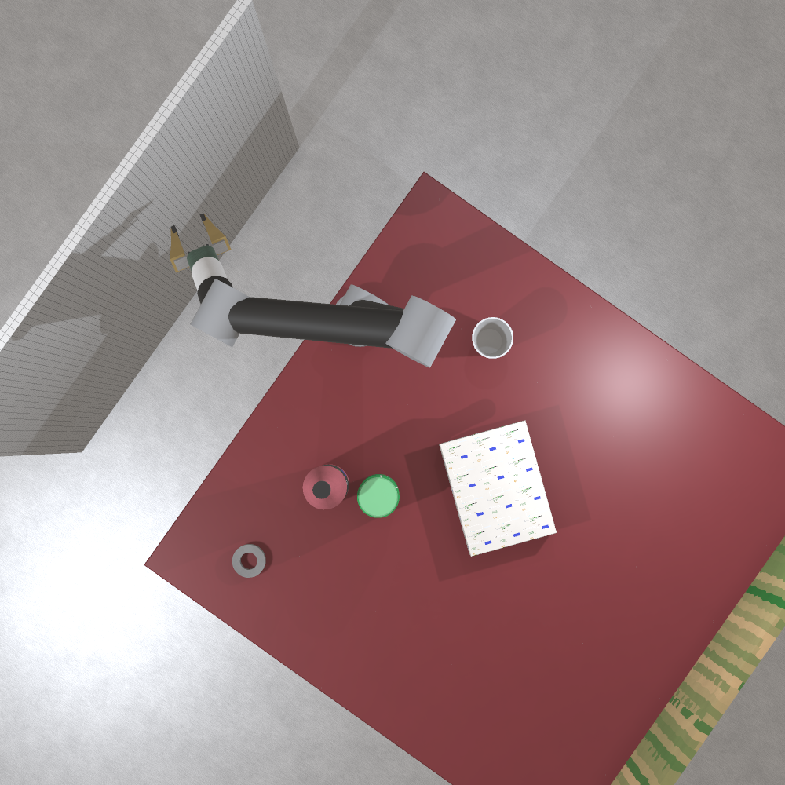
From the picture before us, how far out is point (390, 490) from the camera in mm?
2762

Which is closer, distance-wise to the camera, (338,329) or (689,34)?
(338,329)

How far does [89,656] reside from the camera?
12.471 ft

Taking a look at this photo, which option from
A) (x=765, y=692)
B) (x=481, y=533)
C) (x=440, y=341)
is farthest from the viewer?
(x=765, y=692)

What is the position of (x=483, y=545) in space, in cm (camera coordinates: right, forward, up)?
(16.5, 282.6, -27.7)

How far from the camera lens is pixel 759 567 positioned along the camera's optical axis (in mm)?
2889

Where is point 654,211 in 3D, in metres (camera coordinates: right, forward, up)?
(0.645, 3.833, 0.446)

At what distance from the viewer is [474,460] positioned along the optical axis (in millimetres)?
2831

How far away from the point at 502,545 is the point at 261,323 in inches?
26.33

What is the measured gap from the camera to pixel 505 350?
9.222 ft

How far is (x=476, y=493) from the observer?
282.9 centimetres

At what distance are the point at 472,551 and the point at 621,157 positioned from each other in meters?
1.396

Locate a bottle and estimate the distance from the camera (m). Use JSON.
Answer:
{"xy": [326, 487], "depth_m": 2.593}

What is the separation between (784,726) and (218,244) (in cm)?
199.9

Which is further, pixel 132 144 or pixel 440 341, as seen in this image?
pixel 132 144

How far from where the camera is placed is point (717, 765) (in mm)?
3794

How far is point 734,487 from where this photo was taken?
113.92 inches

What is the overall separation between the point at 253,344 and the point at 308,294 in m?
0.183
